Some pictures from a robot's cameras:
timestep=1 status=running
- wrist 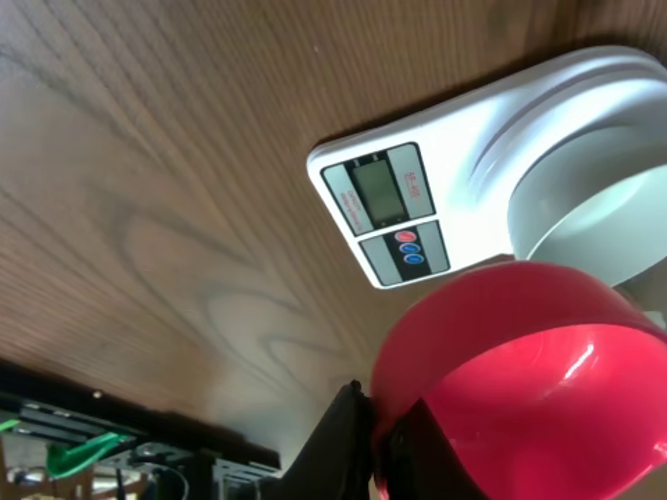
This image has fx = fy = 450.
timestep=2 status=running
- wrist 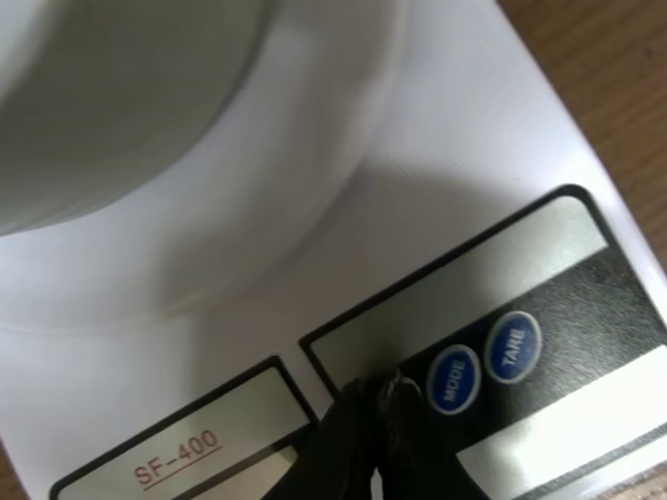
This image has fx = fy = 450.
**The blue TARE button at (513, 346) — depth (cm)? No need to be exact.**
Its depth is about 9 cm.

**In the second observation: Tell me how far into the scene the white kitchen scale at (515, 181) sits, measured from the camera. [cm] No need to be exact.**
Somewhere near 9 cm.

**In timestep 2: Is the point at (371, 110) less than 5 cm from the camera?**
no

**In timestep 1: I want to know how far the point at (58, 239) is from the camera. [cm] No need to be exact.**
Looks like 27 cm.

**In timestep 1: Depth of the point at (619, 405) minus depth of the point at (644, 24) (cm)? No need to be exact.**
Something like -13 cm.

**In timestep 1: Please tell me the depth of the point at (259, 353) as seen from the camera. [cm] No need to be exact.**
43 cm.

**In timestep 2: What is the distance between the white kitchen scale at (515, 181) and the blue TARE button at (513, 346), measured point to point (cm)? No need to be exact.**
About 3 cm.

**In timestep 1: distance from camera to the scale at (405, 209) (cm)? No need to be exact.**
Somewhere near 28 cm.

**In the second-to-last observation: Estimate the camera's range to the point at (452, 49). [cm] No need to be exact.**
The camera is 22 cm from the point at (452, 49).

